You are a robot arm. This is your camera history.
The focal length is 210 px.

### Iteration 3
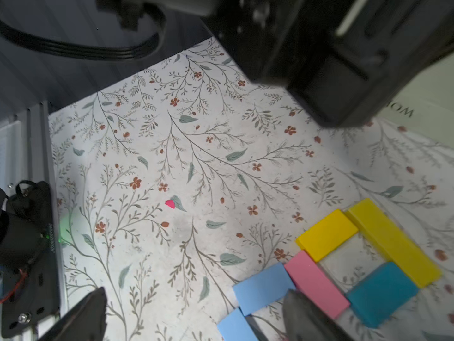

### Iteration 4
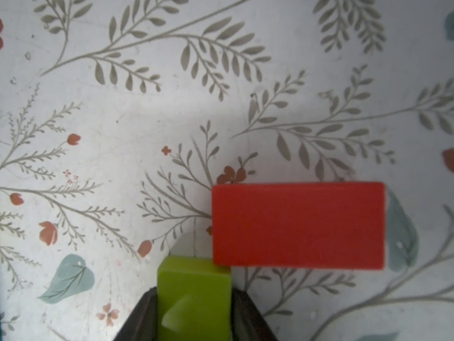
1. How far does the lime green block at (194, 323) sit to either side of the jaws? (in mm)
2 mm left.
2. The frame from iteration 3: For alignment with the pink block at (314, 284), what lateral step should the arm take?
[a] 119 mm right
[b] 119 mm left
[a] 119 mm right
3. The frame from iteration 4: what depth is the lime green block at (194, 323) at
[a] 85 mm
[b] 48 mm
[a] 85 mm
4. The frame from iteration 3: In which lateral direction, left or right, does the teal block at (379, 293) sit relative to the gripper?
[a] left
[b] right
[b] right
